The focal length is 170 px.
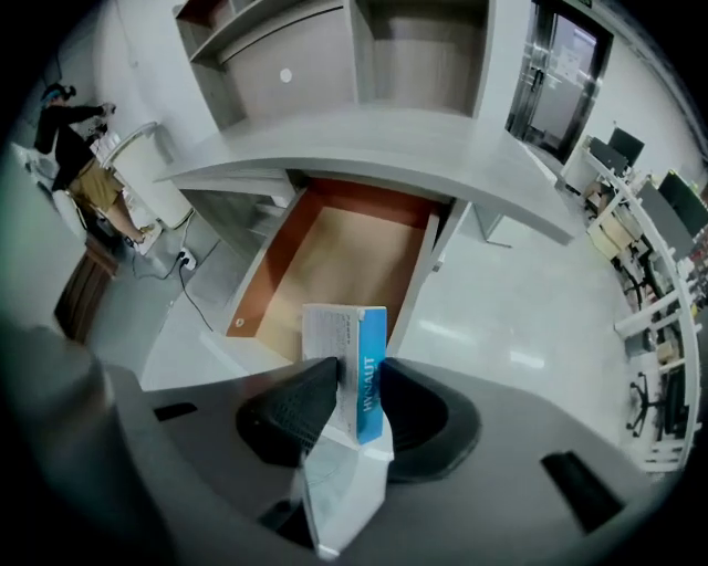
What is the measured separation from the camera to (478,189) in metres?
0.096

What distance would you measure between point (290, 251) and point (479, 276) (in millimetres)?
926

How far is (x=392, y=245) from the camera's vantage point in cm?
23.8

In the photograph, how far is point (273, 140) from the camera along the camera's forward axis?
174 mm

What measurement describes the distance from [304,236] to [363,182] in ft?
0.411

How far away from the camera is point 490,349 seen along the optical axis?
0.626 metres

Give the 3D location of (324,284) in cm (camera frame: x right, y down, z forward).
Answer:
(-4.7, 0.8, 23.4)

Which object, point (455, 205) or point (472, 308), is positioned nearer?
point (455, 205)

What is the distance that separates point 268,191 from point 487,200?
0.298 meters

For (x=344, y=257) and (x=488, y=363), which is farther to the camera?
(x=488, y=363)

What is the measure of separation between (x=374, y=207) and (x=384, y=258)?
0.080m

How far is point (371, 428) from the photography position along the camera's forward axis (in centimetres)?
9.9

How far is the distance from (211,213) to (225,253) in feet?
0.878

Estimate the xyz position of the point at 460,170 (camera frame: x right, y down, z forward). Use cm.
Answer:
(8.3, -8.8, 10.8)

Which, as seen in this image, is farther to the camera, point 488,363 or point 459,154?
point 488,363

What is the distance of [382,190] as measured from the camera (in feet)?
0.671

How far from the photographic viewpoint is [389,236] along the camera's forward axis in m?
0.245

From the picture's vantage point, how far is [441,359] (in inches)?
25.70

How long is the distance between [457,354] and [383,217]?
72.2cm

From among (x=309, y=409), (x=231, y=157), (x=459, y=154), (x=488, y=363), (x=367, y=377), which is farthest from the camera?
(x=488, y=363)

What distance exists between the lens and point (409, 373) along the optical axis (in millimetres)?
83

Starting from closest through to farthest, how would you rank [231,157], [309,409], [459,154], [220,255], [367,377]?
[309,409], [367,377], [459,154], [231,157], [220,255]

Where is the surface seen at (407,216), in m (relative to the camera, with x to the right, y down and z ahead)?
(0.072, -0.091, 0.228)
